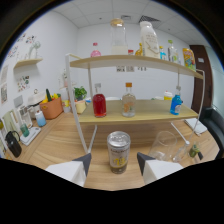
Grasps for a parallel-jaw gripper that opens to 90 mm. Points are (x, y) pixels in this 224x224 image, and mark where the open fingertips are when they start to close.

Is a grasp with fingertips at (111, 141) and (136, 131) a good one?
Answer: No

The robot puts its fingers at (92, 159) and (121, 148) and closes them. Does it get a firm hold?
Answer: No

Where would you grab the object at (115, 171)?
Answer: [[104, 146], [133, 146]]

